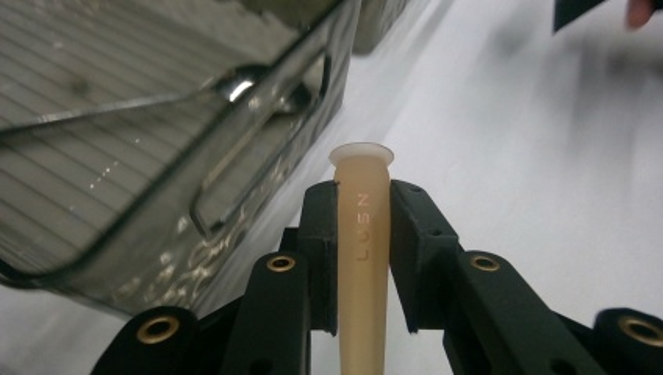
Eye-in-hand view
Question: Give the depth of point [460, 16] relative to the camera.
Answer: 26.2 cm

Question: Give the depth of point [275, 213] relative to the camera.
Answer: 16.4 cm

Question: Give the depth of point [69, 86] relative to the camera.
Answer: 18.8 cm

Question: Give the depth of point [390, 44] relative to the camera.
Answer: 24.0 cm

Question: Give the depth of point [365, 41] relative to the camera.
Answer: 21.9 cm

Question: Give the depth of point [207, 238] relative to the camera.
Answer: 11.9 cm

